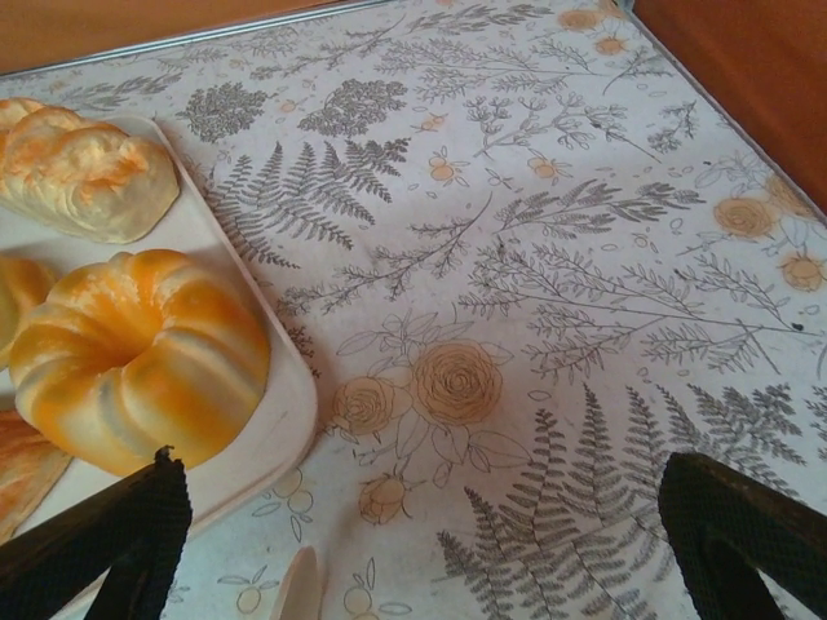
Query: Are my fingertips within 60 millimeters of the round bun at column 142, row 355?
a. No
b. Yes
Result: a. No
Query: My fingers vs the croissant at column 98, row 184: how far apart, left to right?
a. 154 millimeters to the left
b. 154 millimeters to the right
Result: a. 154 millimeters to the left
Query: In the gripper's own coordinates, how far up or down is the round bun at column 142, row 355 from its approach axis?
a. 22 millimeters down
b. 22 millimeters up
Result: a. 22 millimeters down
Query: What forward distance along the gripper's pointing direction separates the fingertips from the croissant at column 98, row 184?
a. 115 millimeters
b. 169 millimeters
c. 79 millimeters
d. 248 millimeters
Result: b. 169 millimeters
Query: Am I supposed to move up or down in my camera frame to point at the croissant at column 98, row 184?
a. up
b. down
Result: a. up
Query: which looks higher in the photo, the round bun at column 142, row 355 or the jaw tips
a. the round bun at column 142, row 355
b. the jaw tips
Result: a. the round bun at column 142, row 355
